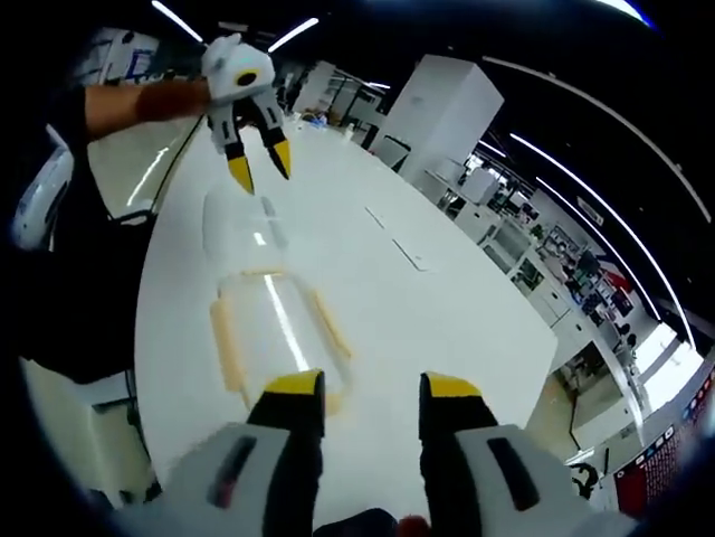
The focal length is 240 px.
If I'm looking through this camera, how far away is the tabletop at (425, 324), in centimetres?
43.0 centimetres
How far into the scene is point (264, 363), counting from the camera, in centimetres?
23.8 centimetres
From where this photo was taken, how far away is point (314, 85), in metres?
5.119 metres
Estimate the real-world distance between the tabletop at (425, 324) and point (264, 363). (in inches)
11.7 inches
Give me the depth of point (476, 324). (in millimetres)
513 millimetres
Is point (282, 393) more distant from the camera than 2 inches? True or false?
true
